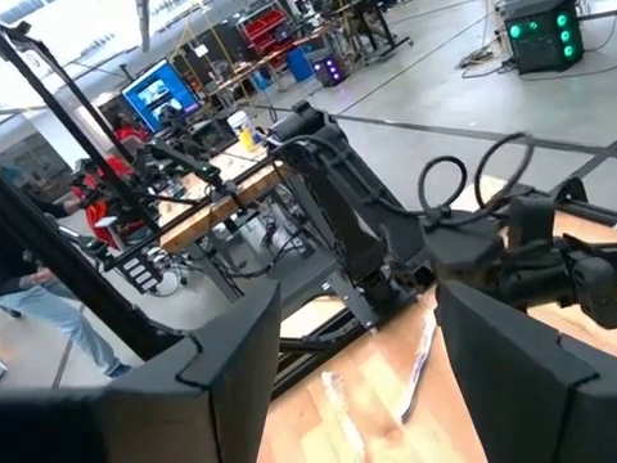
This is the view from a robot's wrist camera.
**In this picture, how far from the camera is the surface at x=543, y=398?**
0.06 metres

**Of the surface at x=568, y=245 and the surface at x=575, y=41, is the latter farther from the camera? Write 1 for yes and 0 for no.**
1

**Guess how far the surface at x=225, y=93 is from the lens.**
5.27 metres

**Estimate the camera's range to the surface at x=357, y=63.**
6.44 metres

